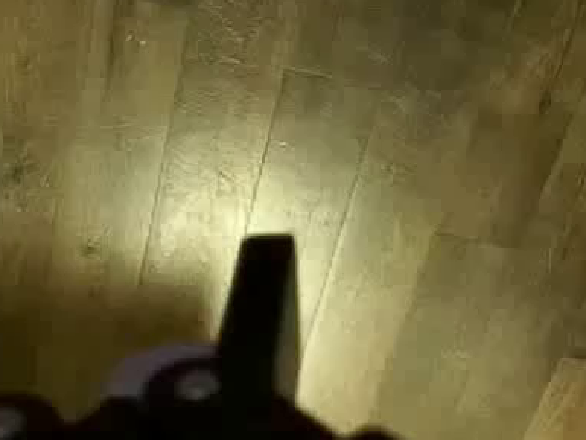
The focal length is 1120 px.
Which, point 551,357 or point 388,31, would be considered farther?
point 551,357

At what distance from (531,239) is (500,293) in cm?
11.1

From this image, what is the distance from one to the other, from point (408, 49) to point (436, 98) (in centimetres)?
8.4

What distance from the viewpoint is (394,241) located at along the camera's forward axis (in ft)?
5.480

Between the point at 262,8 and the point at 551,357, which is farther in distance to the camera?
the point at 551,357

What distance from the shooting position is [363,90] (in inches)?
60.29

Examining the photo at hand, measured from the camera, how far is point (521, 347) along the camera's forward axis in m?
1.783

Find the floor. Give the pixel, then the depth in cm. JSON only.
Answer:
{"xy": [270, 8], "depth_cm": 146.8}

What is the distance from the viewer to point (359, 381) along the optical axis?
1815 mm

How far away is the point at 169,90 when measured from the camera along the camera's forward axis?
1544 millimetres

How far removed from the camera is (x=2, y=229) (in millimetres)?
1694

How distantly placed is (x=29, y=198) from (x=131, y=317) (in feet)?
0.853

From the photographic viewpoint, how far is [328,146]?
158.4cm

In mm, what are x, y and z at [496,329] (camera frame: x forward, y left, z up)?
(1763, -326, -174)

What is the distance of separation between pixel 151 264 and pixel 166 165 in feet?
0.607

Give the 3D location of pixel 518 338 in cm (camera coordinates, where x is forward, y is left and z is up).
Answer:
(177.5, -36.3, -19.1)

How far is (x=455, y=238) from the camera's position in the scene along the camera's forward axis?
1.666 meters
